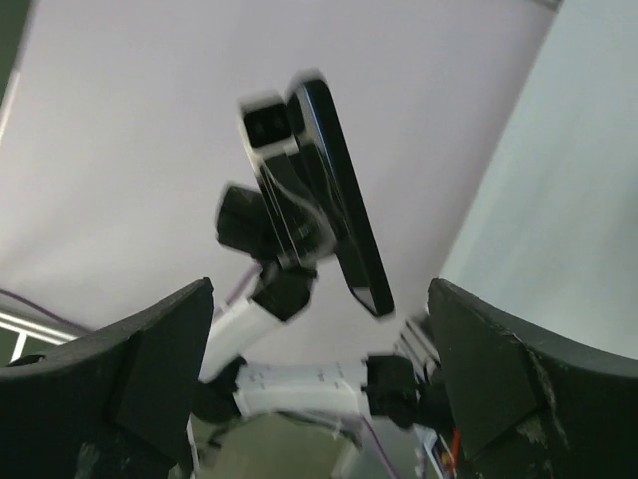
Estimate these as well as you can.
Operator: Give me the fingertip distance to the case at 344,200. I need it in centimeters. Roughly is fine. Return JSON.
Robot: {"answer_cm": 8}
